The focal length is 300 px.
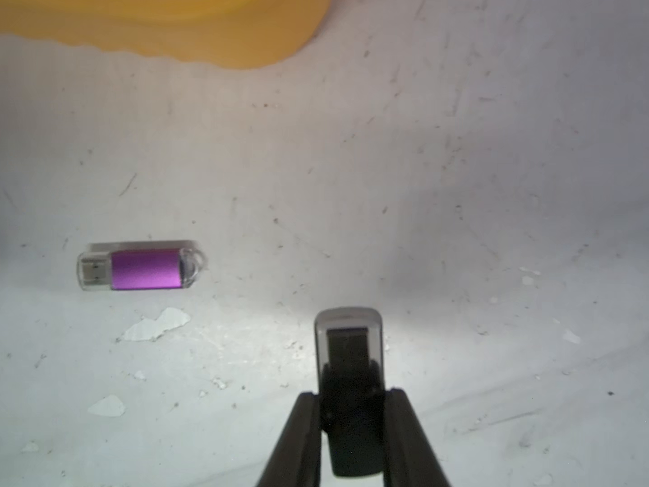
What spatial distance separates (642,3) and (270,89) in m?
0.172

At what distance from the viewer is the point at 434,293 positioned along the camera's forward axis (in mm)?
145

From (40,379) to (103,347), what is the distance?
0.120 ft

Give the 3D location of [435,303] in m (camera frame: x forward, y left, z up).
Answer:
(0.146, -0.055, -0.027)

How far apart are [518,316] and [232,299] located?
0.464 feet

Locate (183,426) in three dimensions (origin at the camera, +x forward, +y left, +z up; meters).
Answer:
(0.163, 0.071, -0.086)

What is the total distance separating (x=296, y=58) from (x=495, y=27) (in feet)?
0.298

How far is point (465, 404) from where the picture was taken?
0.497ft

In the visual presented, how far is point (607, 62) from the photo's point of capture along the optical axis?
0.127 metres

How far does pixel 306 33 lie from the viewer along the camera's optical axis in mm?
123

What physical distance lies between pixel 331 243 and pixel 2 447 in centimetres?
19.5

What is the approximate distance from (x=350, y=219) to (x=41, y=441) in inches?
7.47

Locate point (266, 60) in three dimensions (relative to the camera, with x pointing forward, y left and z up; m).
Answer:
(0.131, 0.025, 0.074)

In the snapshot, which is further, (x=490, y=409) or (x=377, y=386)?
(x=490, y=409)

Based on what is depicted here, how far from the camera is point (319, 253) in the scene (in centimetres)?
14.7

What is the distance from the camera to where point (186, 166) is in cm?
14.6

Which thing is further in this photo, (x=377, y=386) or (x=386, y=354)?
(x=386, y=354)

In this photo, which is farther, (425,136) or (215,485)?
(215,485)

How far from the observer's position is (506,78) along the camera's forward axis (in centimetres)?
13.1

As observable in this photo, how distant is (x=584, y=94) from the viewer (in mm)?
129

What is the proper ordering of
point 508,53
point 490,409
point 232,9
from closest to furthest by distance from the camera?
point 232,9 → point 508,53 → point 490,409

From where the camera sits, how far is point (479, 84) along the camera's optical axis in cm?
13.2

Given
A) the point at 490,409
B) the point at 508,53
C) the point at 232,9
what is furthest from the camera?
the point at 490,409
